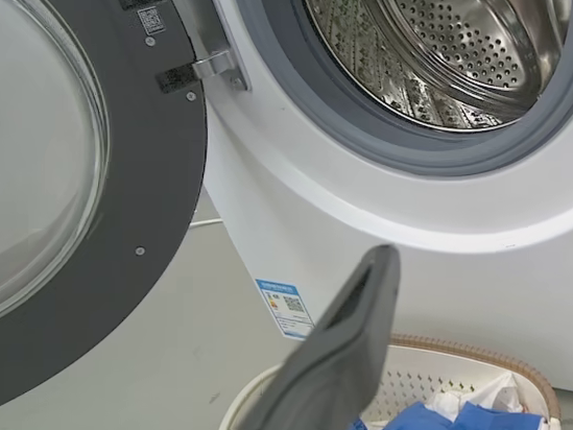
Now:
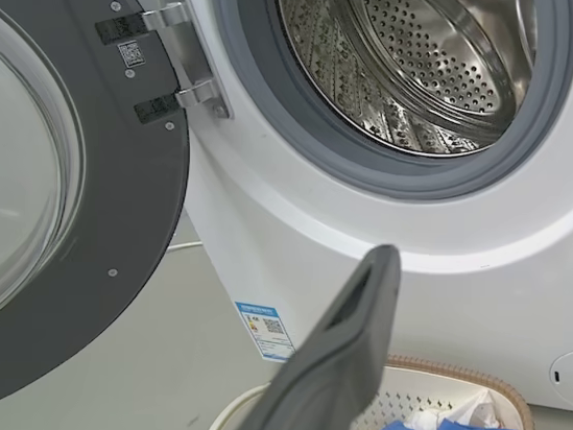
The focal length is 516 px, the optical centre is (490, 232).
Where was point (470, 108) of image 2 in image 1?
[493, 82]
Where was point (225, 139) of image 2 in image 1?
[244, 112]
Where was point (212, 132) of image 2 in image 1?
[230, 104]
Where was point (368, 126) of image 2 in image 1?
[389, 101]
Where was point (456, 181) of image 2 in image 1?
[480, 157]
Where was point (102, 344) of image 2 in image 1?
[125, 320]
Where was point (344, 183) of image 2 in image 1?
[365, 158]
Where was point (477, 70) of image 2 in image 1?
[501, 43]
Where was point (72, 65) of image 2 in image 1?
[85, 32]
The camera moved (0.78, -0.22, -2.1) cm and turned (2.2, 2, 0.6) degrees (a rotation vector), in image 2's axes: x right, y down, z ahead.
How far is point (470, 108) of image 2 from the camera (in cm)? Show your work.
In image 1: (493, 82)
Lens distortion: small
Without the rotation = (493, 82) rotated by (-2.2, -2, -0.6) degrees = (474, 103)
Disparity in y = 103 - 108 = -5 px, too small to triangulate
Depth by eye ≈ 84.4 cm
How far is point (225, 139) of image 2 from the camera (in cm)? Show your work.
In image 1: (244, 112)
Lens distortion: small
Without the rotation = (244, 112) rotated by (-2.2, -2, -0.6) degrees = (222, 133)
Disparity in y = 133 - 139 = -6 px, too small to triangulate
Depth by eye ≈ 56.2 cm
